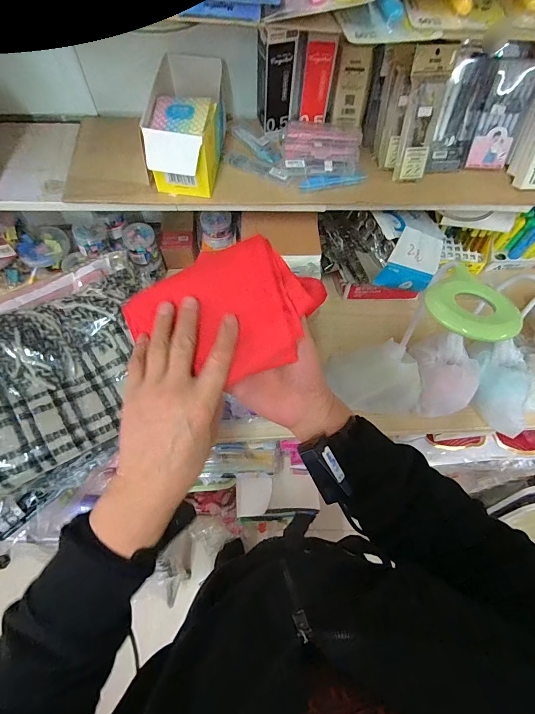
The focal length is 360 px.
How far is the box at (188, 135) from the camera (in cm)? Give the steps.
Edges: (190, 55), (177, 195)
Real size ≈ 21.7 cm
Size in the image = √((190 - 177)² + (195 - 55)²) = 141 px
Distance from the camera = focal length · real size / size in the image = 360 · 21.7 / 141 = 55.4 cm
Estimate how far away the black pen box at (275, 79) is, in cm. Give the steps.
Edges: (275, 27), (275, 130)
Real size ≈ 15.9 cm
Size in the image = 130 - 27 = 103 px
Distance from the camera = focal length · real size / size in the image = 360 · 15.9 / 103 = 55.6 cm
